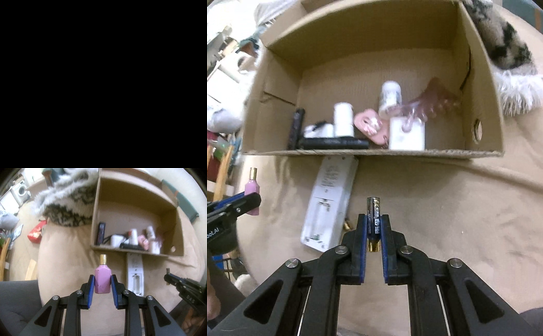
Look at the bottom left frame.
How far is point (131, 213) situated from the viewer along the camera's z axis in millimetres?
236

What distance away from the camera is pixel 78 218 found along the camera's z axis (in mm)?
226

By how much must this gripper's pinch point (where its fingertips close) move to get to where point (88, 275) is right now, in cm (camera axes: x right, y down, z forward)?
(-3.6, 1.5, 6.2)

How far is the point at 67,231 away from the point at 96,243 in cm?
10.6

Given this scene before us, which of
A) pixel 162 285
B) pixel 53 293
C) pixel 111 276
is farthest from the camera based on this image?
pixel 162 285

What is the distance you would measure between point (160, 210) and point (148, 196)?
103mm

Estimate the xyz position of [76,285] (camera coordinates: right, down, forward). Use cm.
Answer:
(-6.5, 7.4, 18.1)

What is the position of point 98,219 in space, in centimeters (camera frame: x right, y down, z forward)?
(-1.3, -11.0, 22.6)

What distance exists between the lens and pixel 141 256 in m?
0.208

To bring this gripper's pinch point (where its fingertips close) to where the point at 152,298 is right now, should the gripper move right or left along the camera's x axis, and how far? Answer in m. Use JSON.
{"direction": "right", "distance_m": 0.052}

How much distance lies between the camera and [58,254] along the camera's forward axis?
0.660ft

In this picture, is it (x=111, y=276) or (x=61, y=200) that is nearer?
(x=111, y=276)

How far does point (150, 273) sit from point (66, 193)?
358mm

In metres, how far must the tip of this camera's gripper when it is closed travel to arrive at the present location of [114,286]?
0.043

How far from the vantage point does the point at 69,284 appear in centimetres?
18.0

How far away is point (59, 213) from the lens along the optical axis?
202mm

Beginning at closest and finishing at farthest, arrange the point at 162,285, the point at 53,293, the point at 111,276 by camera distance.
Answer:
the point at 111,276
the point at 53,293
the point at 162,285

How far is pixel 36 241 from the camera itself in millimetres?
618

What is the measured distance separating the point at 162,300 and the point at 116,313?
0.167 metres

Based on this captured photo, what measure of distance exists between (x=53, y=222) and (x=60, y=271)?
0.611ft

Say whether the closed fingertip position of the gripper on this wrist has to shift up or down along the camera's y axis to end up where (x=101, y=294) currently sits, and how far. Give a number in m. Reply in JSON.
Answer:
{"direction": "down", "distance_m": 0.061}

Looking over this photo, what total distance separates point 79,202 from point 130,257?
0.708 feet

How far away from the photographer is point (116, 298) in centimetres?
7.2

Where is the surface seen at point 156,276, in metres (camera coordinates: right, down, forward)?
(0.176, 0.067, 0.211)

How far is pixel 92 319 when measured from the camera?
156 mm

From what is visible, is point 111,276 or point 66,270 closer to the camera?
point 111,276
